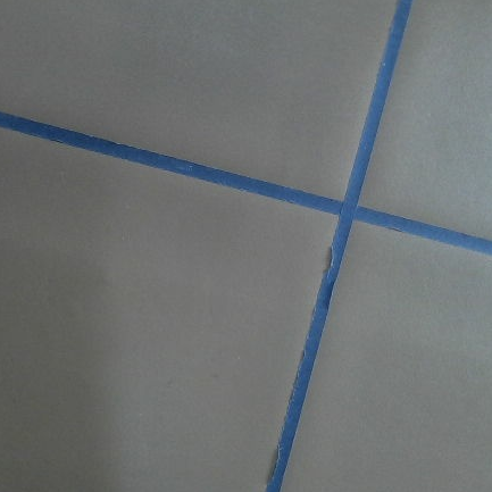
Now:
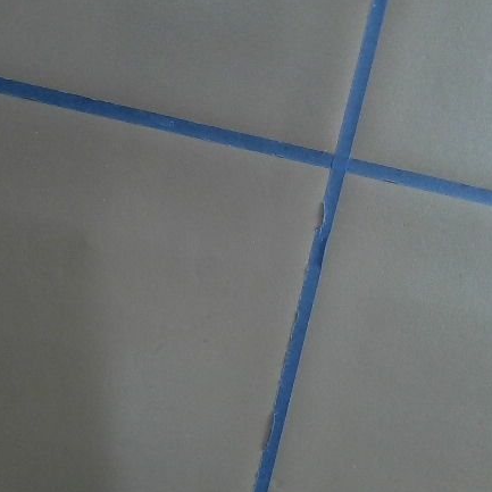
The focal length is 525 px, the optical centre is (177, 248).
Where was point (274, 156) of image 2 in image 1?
[286, 202]
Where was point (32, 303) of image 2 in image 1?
[50, 335]
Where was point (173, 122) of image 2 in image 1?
[191, 167]
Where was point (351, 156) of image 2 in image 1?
[359, 204]
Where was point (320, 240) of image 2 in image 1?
[328, 283]
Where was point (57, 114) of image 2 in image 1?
[82, 156]
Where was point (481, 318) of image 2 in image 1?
[479, 362]
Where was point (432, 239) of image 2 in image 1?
[434, 285]
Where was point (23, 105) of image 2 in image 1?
[50, 146]
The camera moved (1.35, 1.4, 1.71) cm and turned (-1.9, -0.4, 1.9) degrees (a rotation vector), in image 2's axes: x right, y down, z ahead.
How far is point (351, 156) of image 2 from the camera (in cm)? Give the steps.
In image 1: (359, 204)
Lens distortion: small
With the camera's turn undone = (359, 204) rotated by (1.9, 0.4, -1.9) degrees = (362, 180)
Disparity in y = 180 - 156 = 24 px
Pixels from centre = 180 - 248 = -68 px
Depth = (focal length × move down - pixels from centre × move ahead) / disparity = (525 × 1.4 - (-68) × 1.71) / 24 = (735 - (-116.28)) / 24 = 851.28 / 24 = 35.5 cm
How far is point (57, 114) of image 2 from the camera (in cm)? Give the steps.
In image 1: (82, 156)
Lens distortion: small
With the camera's turn undone = (82, 156) rotated by (1.9, 0.4, -1.9) degrees = (82, 141)
Disparity in y = 141 - 114 = 27 px
Pixels from centre = 141 - 248 = -107 px
Depth = (focal length × move down - pixels from centre × move ahead) / disparity = (525 × 1.4 - (-107) × 1.71) / 27 = (735 - (-182.97)) / 27 = 917.97 / 27 = 34.0 cm
